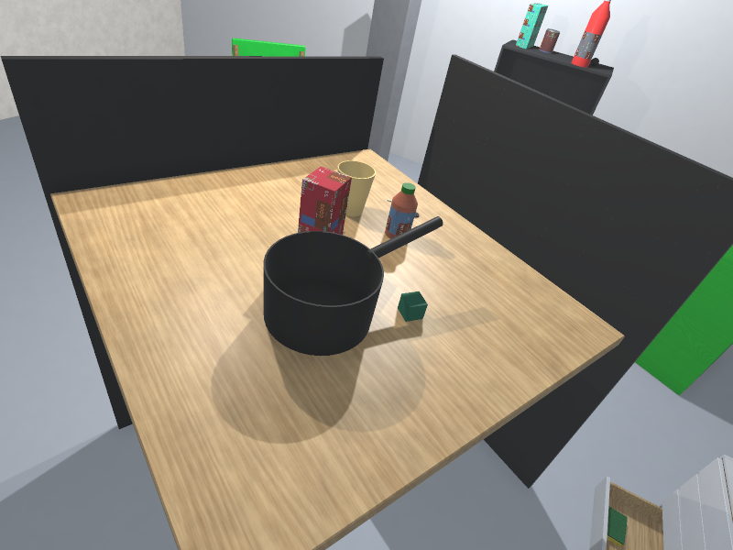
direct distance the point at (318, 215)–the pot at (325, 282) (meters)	0.132
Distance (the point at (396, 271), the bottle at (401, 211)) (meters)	0.142
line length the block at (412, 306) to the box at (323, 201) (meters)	0.260
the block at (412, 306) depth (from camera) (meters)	0.819
